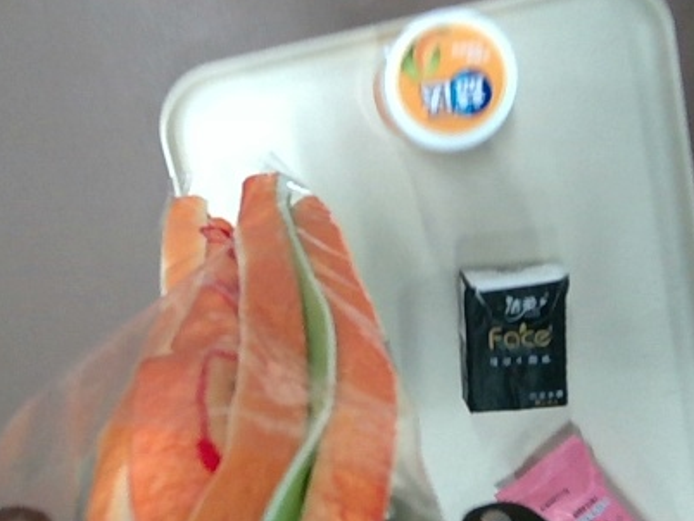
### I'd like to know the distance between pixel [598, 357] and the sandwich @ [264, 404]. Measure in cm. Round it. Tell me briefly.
Between pixel [598, 357] and the sandwich @ [264, 404], the distance is 31cm.

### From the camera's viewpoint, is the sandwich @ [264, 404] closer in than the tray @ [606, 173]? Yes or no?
Yes.

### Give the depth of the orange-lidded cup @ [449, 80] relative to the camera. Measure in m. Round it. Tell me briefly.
Relative to the camera, the orange-lidded cup @ [449, 80] sits at a depth of 0.26m.

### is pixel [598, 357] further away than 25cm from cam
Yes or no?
Yes.

